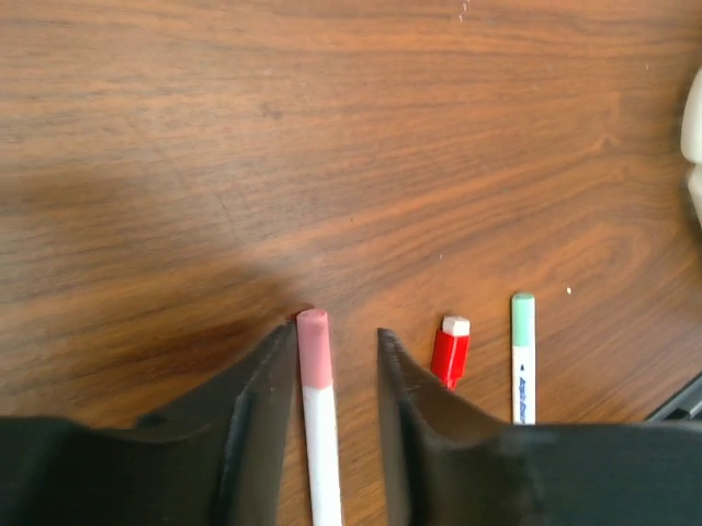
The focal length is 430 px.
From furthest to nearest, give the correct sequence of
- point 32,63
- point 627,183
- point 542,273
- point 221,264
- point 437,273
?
point 627,183 → point 542,273 → point 437,273 → point 221,264 → point 32,63

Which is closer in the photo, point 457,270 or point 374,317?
point 374,317

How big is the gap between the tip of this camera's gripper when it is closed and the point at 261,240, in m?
0.044

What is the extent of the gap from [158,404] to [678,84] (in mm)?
393

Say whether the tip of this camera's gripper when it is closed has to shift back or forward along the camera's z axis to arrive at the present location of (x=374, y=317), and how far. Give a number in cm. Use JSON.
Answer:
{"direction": "forward", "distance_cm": 4.3}

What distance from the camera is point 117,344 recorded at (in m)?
0.136

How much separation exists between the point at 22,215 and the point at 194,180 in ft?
0.156

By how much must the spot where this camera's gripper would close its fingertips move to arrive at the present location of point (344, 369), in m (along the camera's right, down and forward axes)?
(0.002, 0.021, 0.039)

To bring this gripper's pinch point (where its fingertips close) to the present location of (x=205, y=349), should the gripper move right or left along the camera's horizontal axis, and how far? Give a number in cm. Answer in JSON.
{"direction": "left", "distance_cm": 4.6}

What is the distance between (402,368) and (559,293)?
20.8cm

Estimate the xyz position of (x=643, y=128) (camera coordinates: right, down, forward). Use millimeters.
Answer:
(200, -97, 297)

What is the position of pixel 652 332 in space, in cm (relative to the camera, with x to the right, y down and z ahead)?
(25.4, 5.7, 36.5)

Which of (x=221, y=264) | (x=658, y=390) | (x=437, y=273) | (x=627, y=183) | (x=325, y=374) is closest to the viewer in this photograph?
(x=221, y=264)

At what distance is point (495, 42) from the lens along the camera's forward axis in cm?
20.3

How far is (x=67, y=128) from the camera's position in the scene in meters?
0.119

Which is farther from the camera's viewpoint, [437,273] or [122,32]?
[437,273]

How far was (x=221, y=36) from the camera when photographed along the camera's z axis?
0.447ft

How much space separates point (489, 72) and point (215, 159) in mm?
140

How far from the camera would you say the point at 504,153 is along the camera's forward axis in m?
0.220

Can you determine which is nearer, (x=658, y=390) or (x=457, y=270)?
(x=457, y=270)

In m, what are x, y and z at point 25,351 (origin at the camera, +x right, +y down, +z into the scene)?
(-0.096, 0.025, 0.123)

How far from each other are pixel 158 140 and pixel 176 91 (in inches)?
0.64

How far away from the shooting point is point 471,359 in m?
0.235

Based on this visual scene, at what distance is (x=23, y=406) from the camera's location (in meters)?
0.125

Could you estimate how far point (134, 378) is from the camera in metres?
0.140

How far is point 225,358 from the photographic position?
0.157 m

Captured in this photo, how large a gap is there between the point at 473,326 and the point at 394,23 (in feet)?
0.495
